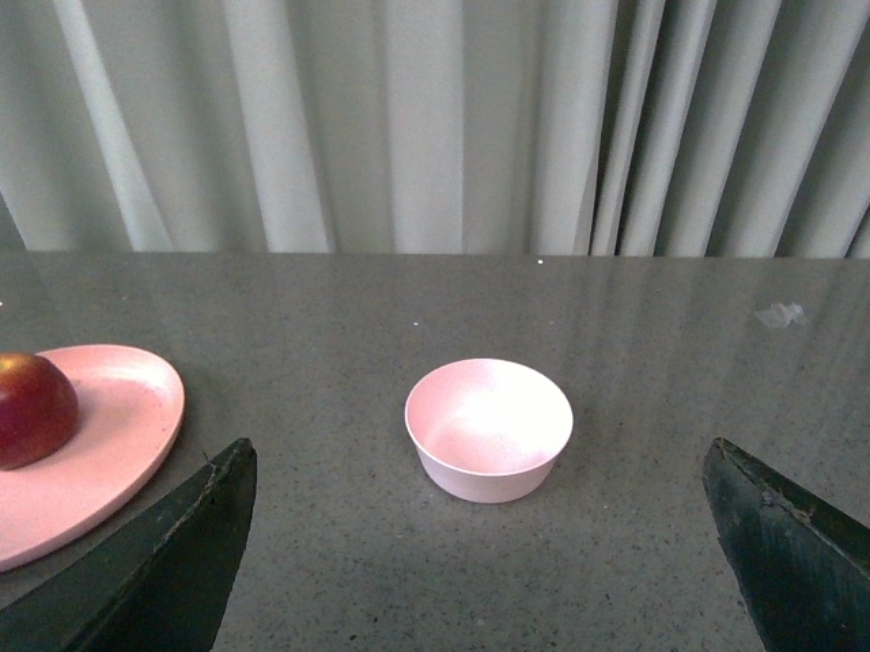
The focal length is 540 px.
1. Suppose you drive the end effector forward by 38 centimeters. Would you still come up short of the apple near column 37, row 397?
no
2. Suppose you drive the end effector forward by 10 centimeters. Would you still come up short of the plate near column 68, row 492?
yes
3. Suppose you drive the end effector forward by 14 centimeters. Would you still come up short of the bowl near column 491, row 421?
yes
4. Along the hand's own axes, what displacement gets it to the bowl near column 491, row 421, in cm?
right: 3.8 centimeters / down: 22.3 centimeters / forward: 28.0 centimeters
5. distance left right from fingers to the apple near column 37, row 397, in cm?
left: 30.2 centimeters
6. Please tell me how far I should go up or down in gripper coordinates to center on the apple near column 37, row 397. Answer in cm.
down: 17.0 centimeters
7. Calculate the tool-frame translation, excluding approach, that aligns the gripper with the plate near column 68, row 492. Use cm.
left: 27.3 centimeters / down: 22.4 centimeters
